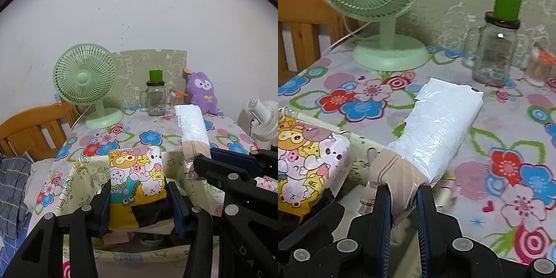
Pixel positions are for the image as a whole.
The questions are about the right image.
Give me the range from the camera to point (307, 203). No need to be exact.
Relative to the camera, point (307, 203) sits at a depth of 12 cm.

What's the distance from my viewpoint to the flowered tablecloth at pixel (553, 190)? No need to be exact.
From the viewpoint of this photo, the flowered tablecloth at pixel (553, 190) is 33 cm away.

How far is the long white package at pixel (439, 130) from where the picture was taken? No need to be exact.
The image puts the long white package at pixel (439, 130) at a depth of 14 cm.

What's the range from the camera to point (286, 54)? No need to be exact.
The estimated depth of point (286, 54) from the camera is 82 cm.

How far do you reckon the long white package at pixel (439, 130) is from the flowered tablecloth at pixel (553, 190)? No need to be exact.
The segment joining the long white package at pixel (439, 130) and the flowered tablecloth at pixel (553, 190) has a length of 28 cm.

